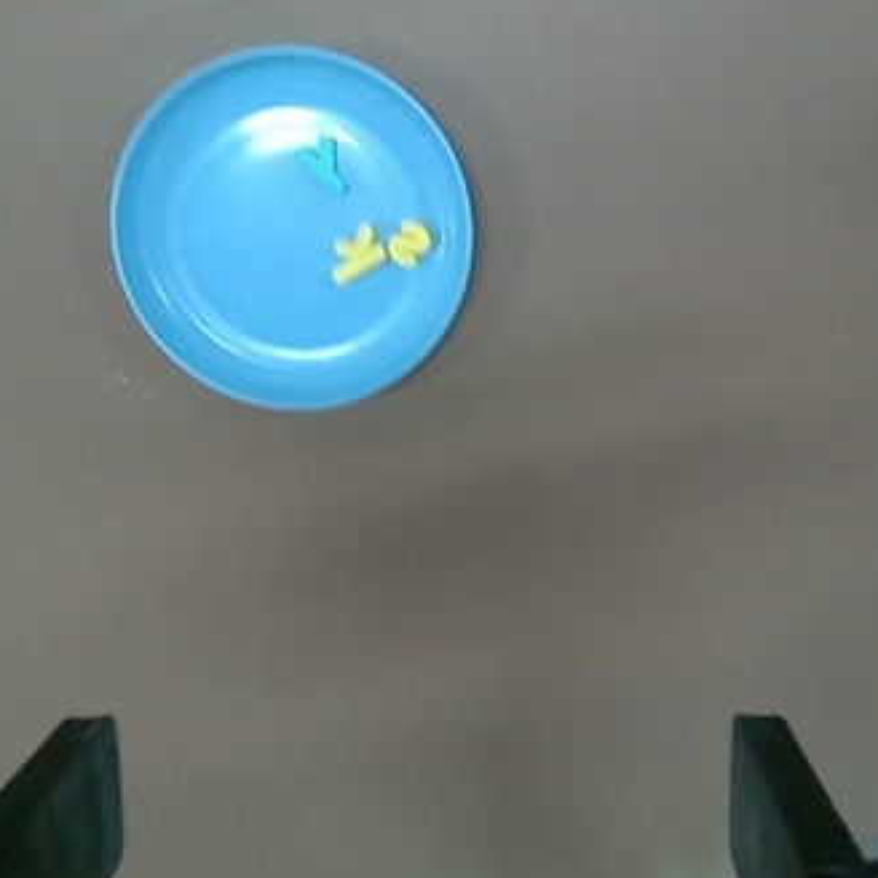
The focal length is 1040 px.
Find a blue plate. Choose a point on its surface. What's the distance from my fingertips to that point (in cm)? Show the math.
Where the fingertips would meet: at (430, 738), depth ≈ 16.4 cm
Blue plate: at (293, 226), depth ≈ 58.3 cm
Ahead = object depth - fingertip depth = 58.3 - 16.4 = 41.9 cm
Right of the fingertips ≈ -10.3 cm
Down from the fingertips ≈ -13.0 cm
Straight-line distance = √(ahead² + right² + down²) = √(41.9² + (-10.3)² + (-13.0)²) = 45.1 cm
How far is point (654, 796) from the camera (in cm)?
66.5
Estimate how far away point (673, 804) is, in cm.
66.6
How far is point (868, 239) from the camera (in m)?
0.59
